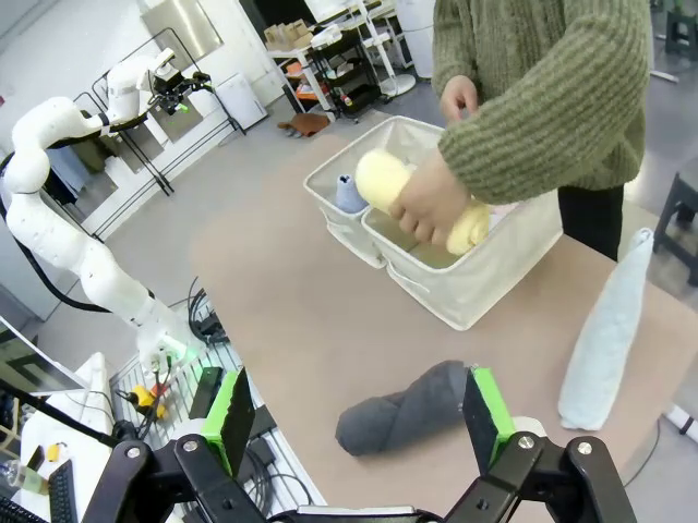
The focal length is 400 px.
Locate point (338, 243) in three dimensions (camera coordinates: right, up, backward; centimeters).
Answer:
(-2.6, 6.0, -87.2)

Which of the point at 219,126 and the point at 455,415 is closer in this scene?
the point at 455,415

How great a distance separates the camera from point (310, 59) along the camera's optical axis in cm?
299.0

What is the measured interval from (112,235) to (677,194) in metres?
4.850

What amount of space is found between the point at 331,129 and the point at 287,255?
2642 millimetres

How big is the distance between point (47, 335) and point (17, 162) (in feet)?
12.502

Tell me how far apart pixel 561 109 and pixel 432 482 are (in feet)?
1.581

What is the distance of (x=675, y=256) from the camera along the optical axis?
135.8 cm

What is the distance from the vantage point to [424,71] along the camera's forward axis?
314.2cm

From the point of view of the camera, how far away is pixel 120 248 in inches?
141.19

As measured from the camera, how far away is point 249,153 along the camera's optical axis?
3.668 meters

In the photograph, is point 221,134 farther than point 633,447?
Yes

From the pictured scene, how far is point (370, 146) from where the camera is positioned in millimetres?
870

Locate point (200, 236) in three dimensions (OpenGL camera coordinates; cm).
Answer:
(-46.4, 10.4, -116.2)

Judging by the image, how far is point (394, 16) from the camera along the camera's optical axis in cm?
312.2

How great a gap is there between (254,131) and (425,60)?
1977mm

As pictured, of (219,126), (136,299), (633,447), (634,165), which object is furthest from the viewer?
(219,126)

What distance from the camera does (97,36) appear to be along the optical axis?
9.537ft

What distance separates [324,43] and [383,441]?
3.083 metres

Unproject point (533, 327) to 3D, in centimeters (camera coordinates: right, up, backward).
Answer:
(28.4, -8.8, -56.5)

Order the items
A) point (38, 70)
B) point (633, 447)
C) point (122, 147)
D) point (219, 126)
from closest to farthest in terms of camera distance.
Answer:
point (633, 447) < point (38, 70) < point (122, 147) < point (219, 126)

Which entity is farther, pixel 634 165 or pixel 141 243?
pixel 141 243

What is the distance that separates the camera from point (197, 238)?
1.163 m
